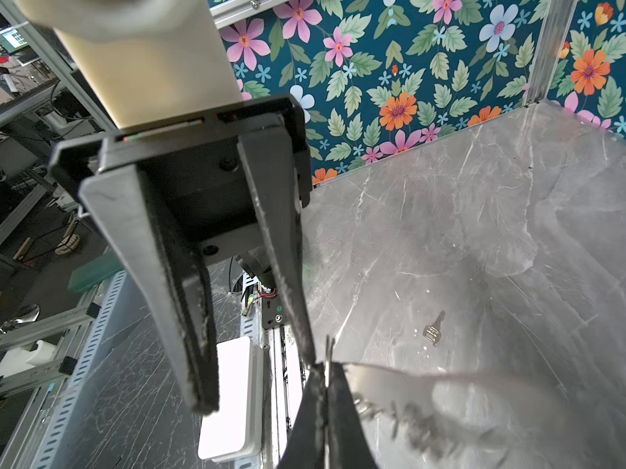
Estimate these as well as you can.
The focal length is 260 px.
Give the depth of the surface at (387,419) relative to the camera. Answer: about 362 mm
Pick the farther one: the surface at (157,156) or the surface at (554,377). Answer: the surface at (554,377)
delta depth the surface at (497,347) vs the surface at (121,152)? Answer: about 265 mm
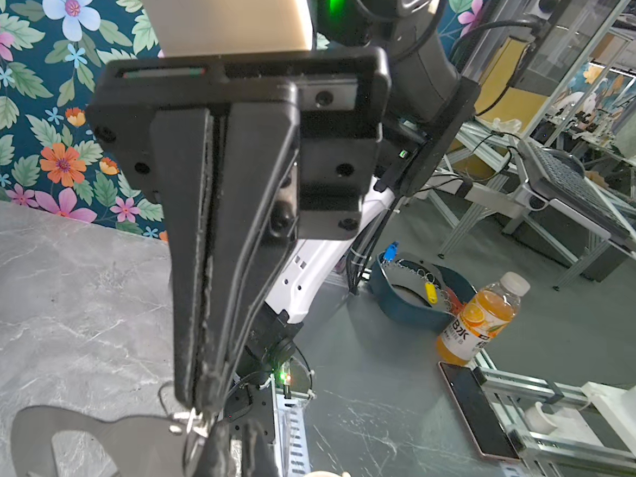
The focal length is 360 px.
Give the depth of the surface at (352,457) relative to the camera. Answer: about 539 mm
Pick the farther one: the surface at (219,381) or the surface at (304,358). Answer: the surface at (304,358)
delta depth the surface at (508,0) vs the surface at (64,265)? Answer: about 85 mm
